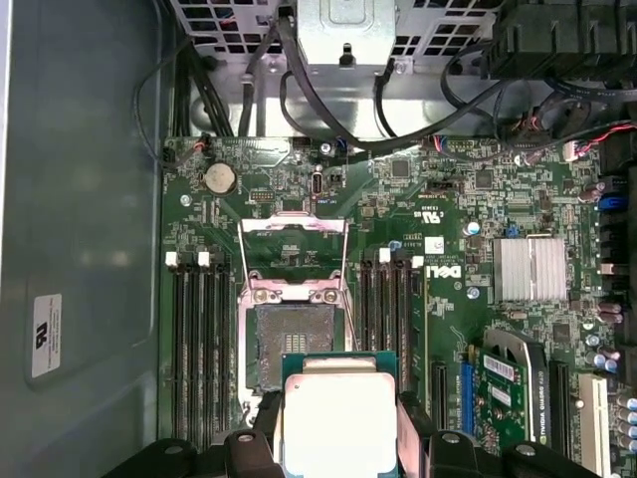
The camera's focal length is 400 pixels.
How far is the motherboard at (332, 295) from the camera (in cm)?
26.5
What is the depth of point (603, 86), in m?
0.27
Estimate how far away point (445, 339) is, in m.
0.27
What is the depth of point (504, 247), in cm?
26.3
